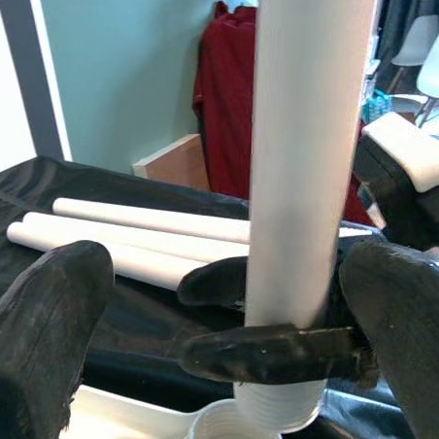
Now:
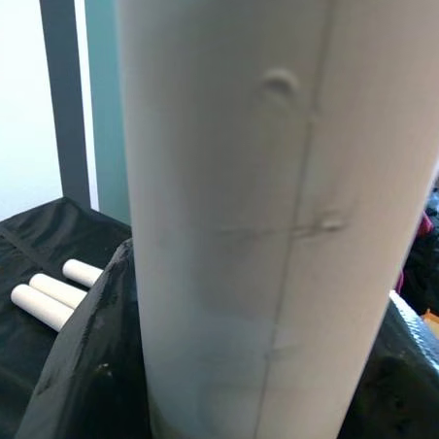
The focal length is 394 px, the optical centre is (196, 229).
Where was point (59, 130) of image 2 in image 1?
[27, 89]
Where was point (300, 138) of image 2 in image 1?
out of view
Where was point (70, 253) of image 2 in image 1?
[56, 195]
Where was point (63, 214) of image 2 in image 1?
[42, 168]
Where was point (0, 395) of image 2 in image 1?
hidden
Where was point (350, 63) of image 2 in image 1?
out of view
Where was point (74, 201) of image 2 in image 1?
[50, 157]
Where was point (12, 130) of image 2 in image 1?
out of view
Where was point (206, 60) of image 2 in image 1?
out of view
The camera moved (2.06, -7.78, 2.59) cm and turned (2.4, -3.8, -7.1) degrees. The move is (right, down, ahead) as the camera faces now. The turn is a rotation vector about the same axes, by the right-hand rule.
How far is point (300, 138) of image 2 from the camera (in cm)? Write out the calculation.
Same point in image 1: out of view, so can't triangulate
Depth ≈ 4.8 cm
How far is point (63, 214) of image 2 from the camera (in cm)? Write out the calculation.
Same point in image 1: (42, 168)
Lens distortion: small
Corrected for the turn = (42, 168) rotated by (-2.4, 3.8, 7.1) degrees = (80, 170)
Shift in y = 170 − 214 = -44 px
Pixels from centre = 170 − 229 = -59 px
Depth = (focal length × move down − pixels from centre × move ahead) / shift = (394 × (-7.78) − (-59) × 2.59) / (-44) = (-3065.32 − (-152.81)) / (-44) = -2912.51 / (-44) = 66.2 cm
